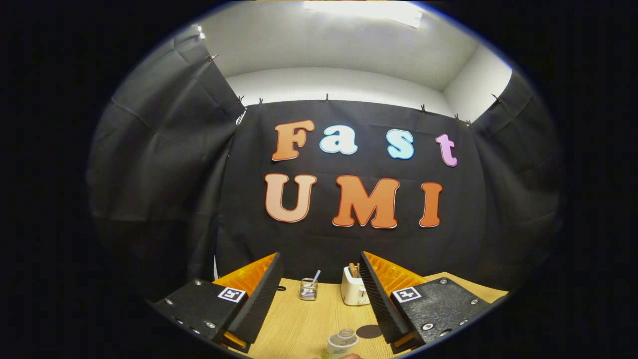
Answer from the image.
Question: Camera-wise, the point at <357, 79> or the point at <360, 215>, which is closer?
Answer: The point at <360, 215>, it seems.

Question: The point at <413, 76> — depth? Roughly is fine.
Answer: 1.6m from the camera.

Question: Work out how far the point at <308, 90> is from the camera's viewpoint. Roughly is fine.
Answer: About 1.6m.

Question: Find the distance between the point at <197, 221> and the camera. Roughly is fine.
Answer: Looks like 0.7m.

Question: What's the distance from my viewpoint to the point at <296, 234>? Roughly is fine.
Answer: 0.8m.

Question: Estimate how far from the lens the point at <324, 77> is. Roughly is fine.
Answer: About 1.7m from the camera.

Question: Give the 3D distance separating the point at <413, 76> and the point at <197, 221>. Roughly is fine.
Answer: roughly 3.1m

